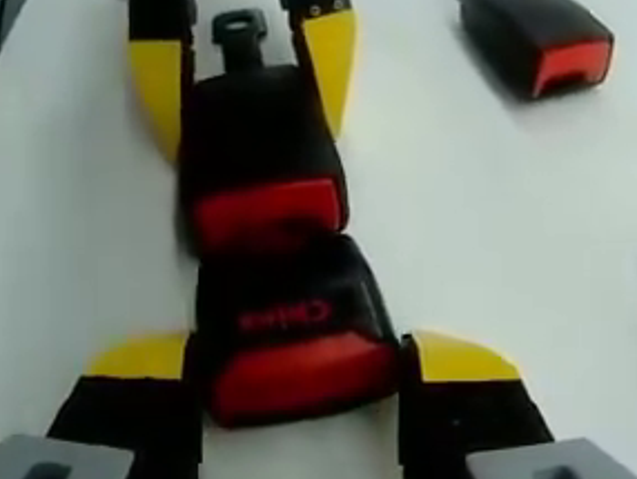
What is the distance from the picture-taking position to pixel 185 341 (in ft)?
0.349

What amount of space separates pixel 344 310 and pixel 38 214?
0.132 m

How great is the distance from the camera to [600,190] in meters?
0.161

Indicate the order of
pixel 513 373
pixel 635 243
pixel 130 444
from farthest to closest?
pixel 635 243
pixel 513 373
pixel 130 444

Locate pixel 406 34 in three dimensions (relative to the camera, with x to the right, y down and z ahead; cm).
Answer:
(4.7, -10.3, 22.2)

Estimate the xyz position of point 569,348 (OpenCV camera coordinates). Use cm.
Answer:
(7.7, 3.8, 13.0)

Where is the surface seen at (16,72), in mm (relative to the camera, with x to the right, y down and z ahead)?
(-183, -93, 229)

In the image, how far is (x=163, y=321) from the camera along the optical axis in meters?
0.143

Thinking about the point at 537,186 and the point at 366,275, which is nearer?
the point at 366,275

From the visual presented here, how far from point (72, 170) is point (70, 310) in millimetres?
69

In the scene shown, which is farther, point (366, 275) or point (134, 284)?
point (134, 284)

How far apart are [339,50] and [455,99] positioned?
5.9cm

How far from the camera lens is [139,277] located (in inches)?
6.01

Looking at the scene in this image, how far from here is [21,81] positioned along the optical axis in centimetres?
22.3

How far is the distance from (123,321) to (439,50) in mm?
185

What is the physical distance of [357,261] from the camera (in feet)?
0.418

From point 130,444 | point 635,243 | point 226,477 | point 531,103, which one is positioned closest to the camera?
point 130,444

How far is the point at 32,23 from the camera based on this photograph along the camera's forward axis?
26.4 centimetres

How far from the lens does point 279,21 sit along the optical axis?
234 millimetres

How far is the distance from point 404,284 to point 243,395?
0.207ft

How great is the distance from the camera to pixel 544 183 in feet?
0.541

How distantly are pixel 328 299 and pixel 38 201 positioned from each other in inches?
5.24
